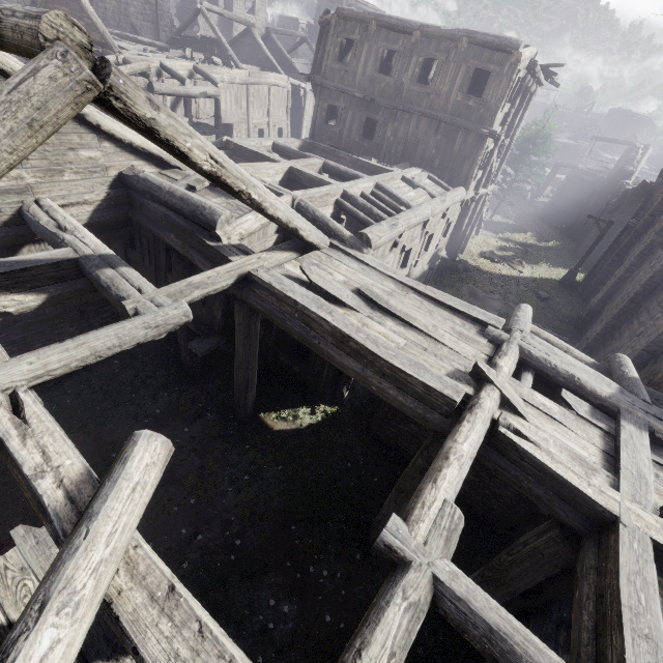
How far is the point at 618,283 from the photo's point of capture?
17.6 metres

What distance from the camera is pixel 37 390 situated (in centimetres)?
930

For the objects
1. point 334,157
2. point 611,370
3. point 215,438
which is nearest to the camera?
point 611,370

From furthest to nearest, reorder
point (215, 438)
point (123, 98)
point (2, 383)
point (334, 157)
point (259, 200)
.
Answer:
point (334, 157)
point (215, 438)
point (259, 200)
point (2, 383)
point (123, 98)

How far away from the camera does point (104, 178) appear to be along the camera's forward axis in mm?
7711

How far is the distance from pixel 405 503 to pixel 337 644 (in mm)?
3365

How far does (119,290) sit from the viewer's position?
17.0ft

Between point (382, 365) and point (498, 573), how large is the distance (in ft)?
13.7

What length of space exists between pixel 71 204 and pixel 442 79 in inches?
603

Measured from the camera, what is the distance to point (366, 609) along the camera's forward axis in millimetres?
7270

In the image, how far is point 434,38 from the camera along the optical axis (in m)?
14.2

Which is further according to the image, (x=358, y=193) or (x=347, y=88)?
(x=347, y=88)

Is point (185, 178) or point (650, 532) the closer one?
point (650, 532)

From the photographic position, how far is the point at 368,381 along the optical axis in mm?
5527

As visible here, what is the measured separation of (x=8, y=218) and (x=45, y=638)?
7.71 metres

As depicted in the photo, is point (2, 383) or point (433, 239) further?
point (433, 239)

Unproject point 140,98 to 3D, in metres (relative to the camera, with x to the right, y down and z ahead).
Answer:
(-2.01, -2.44, 3.48)

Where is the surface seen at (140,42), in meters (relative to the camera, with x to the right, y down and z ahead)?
(-14.26, -21.53, 24.73)

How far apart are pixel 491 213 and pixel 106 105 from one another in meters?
36.0

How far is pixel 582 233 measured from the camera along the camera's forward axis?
32.4 m

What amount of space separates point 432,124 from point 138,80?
17.2 metres

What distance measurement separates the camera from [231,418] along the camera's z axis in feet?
33.2

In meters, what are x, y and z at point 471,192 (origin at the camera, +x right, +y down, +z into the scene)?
(7.19, -7.14, 16.98)
